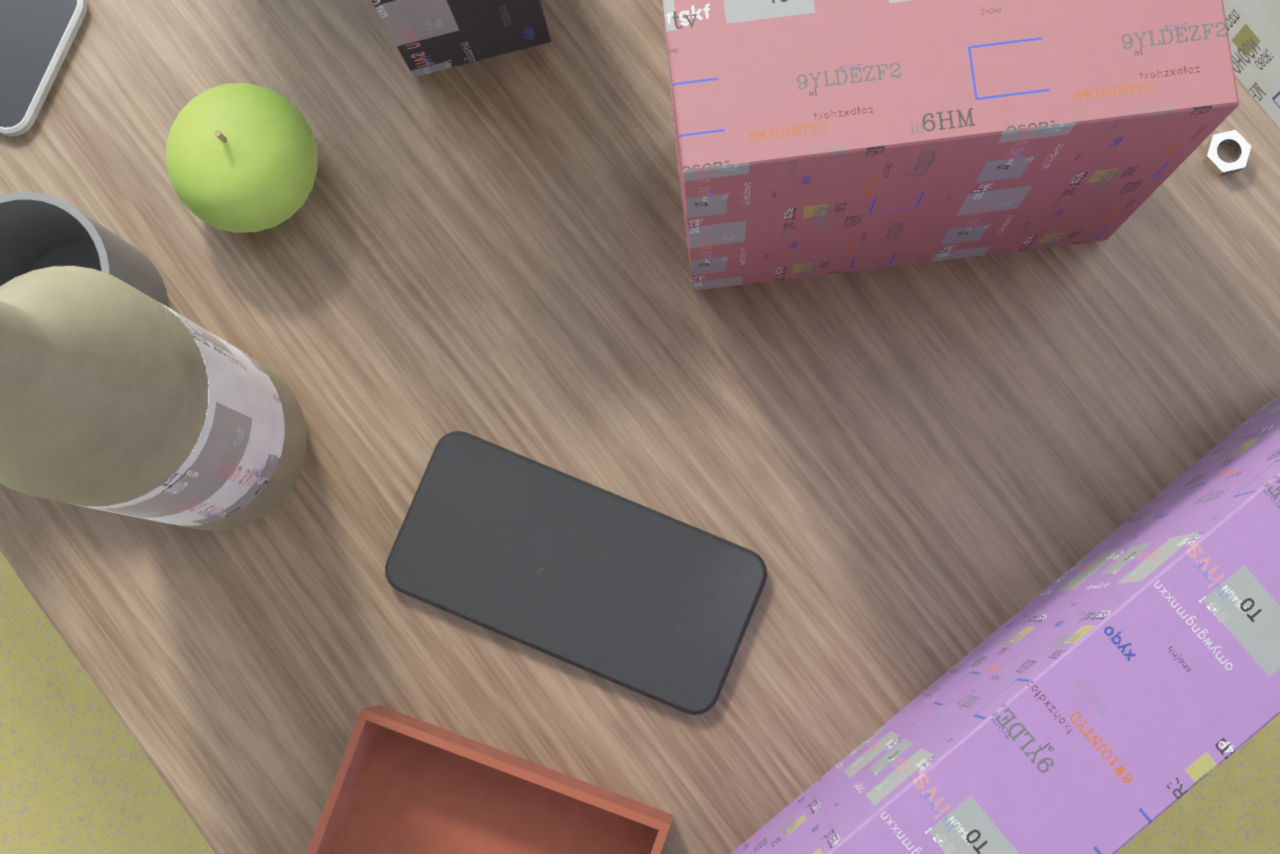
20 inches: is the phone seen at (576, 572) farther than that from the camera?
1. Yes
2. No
1

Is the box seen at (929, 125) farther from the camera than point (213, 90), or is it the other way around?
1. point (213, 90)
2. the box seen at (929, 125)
1

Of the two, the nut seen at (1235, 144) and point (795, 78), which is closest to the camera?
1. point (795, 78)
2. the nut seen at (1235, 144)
1

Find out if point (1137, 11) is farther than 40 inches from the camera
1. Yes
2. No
2

